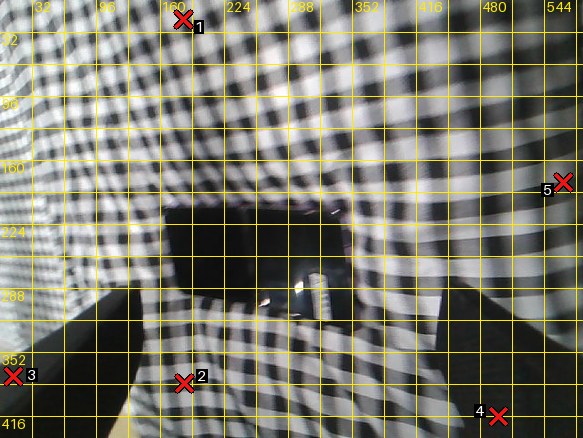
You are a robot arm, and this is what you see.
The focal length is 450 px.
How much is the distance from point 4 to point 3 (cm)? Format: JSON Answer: {"value_cm": 8.7}
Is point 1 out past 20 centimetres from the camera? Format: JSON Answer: {"value": true}
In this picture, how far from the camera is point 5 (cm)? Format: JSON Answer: {"value_cm": 19.5}
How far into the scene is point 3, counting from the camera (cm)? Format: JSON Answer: {"value_cm": 7.5}
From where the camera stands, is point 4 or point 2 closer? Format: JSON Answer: {"value": "point 4"}
